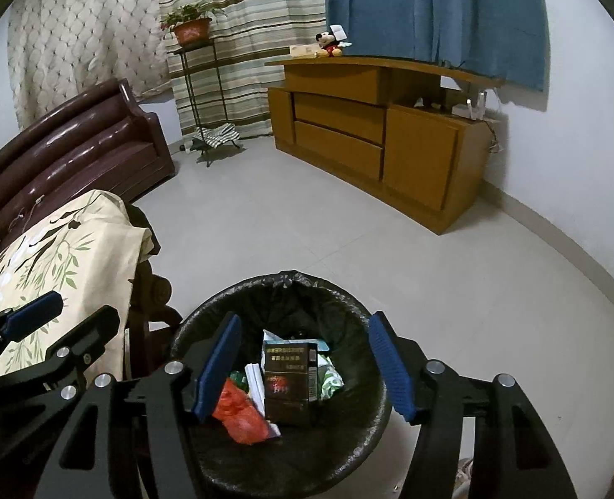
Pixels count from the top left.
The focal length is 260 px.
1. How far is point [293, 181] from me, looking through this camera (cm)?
about 146.9 cm
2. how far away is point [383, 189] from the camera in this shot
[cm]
about 119.5 cm
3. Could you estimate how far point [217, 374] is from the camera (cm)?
about 7.7 cm
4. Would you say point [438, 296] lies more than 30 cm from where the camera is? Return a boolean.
true
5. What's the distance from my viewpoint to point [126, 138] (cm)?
about 158.7 cm
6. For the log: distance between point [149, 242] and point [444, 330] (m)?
about 0.826 m
